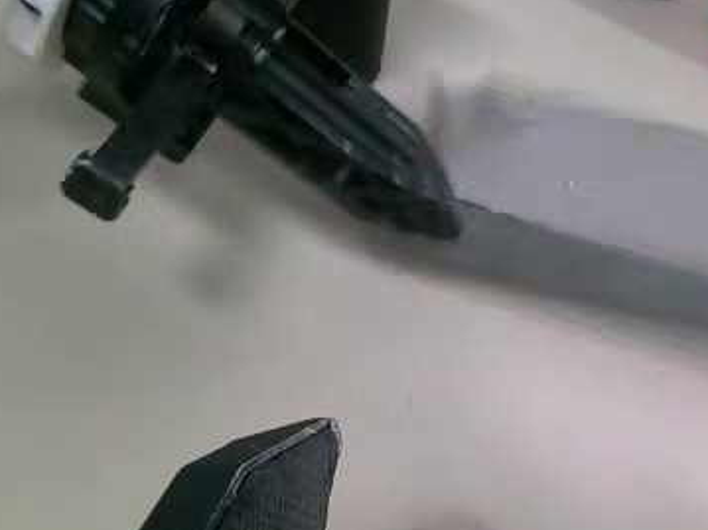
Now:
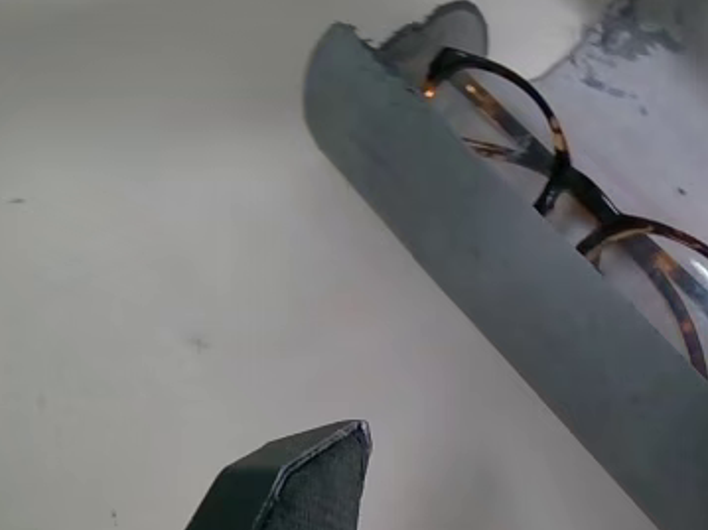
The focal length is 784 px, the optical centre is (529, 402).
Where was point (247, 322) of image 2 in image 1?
out of view
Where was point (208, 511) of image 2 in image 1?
on the gripper
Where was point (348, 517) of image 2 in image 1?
on the gripper
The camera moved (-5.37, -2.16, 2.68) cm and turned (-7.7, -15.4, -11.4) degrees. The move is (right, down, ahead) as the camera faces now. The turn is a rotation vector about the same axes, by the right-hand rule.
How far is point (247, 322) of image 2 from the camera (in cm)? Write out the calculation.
Same point in image 1: out of view, so can't triangulate
Depth by eye ≈ 17.4 cm
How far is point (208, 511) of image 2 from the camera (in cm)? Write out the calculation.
Same point in image 1: it moves with the camera, so can't triangulate
Depth by eye ≈ 7.0 cm
